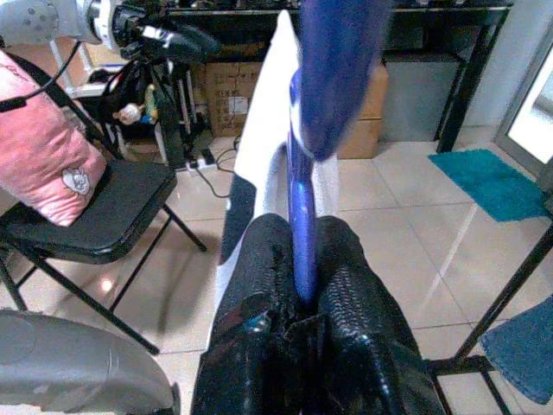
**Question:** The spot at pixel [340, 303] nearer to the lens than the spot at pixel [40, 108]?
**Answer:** Yep.

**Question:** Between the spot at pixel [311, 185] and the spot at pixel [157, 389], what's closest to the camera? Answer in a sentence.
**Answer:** Weighing the spot at pixel [311, 185] against the spot at pixel [157, 389] for camera distance, the nearer is the spot at pixel [311, 185].

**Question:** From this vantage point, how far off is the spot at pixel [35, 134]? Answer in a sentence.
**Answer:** The spot at pixel [35, 134] sits 80.0 centimeters from the camera.

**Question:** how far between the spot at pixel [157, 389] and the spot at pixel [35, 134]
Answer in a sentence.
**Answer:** From the spot at pixel [157, 389] to the spot at pixel [35, 134] it is 65.3 centimeters.

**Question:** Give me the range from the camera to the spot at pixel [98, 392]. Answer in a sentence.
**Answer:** The z-distance from the camera to the spot at pixel [98, 392] is 42.2 centimeters.

